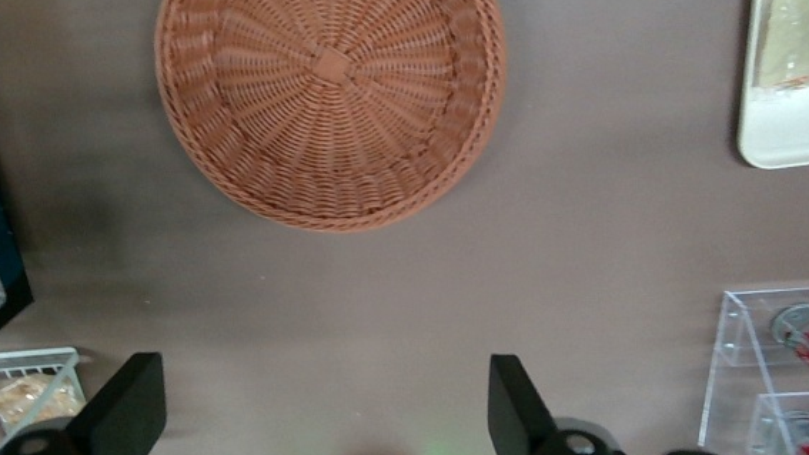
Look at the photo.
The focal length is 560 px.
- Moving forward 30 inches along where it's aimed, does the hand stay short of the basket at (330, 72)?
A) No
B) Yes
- A
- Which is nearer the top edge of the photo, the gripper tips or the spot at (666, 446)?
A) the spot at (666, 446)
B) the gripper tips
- B
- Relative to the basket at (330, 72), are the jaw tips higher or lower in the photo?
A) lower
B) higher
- A
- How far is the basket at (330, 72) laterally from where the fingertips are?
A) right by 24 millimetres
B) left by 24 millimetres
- B
